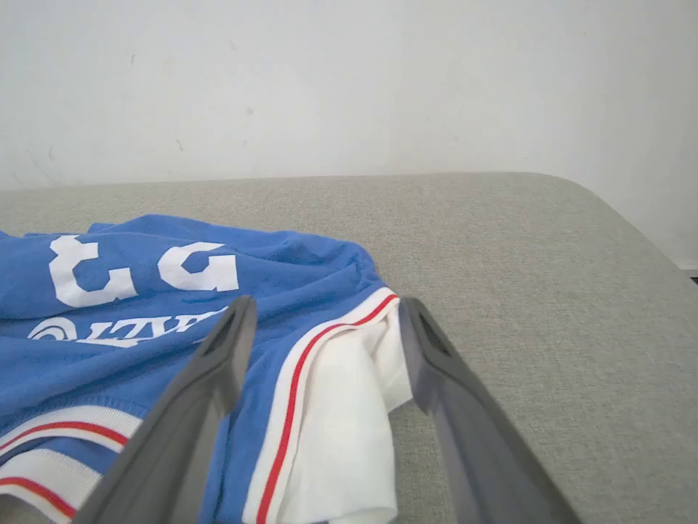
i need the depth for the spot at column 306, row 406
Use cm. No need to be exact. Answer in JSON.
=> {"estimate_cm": 18}
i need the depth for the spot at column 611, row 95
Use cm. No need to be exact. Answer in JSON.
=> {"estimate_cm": 53}
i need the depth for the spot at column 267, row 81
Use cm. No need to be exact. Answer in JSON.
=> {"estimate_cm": 51}
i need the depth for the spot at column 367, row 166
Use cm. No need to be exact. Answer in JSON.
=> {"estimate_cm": 60}
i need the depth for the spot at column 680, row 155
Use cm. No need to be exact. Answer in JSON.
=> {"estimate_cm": 59}
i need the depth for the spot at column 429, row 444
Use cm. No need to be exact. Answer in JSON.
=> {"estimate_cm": 19}
